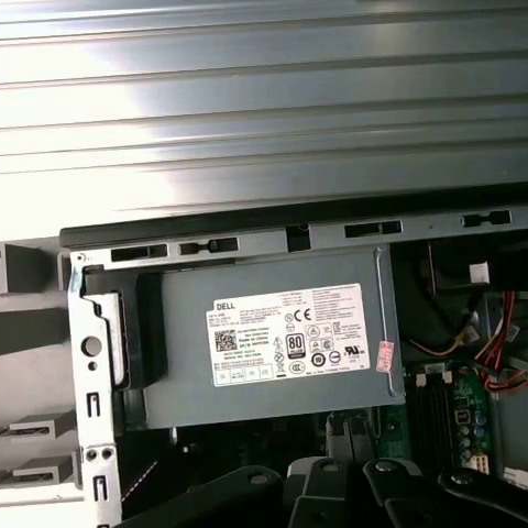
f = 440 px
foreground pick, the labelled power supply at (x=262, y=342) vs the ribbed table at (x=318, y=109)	labelled power supply
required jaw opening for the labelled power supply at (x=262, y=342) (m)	0.08
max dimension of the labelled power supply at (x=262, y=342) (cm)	11
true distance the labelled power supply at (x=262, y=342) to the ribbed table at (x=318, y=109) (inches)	9
